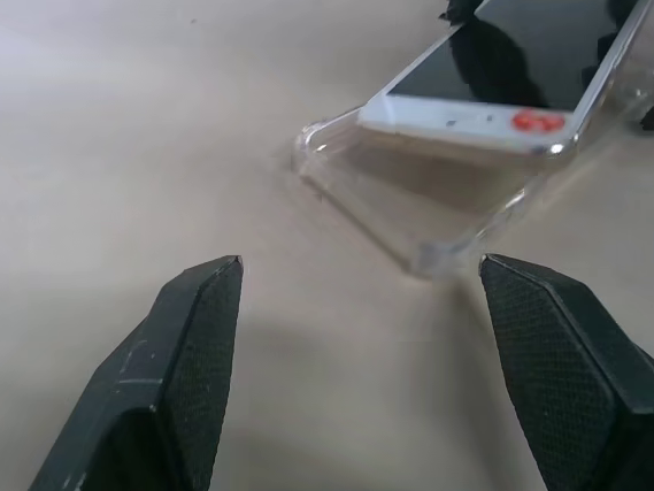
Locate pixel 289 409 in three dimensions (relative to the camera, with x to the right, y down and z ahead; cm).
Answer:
(-0.7, 3.2, 8.8)

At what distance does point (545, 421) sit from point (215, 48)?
16.9 cm

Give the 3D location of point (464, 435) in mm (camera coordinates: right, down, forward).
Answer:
(26, 36, 86)

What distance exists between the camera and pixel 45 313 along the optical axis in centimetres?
10.5

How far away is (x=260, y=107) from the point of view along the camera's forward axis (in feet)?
0.507

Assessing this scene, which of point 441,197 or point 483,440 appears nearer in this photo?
point 483,440

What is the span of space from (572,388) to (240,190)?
0.319 feet

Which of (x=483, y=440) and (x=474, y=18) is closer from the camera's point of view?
(x=483, y=440)

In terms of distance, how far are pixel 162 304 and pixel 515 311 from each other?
0.063m

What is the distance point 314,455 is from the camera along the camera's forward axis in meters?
0.083

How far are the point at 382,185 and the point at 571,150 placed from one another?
0.049 m

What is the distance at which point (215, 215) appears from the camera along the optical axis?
0.125m

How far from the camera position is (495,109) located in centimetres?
12.1

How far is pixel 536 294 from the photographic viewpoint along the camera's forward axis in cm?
7.6

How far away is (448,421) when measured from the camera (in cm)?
8.8

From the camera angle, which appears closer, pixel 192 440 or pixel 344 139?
pixel 192 440

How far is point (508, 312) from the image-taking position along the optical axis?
0.087 metres

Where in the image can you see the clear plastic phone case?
[413,198]
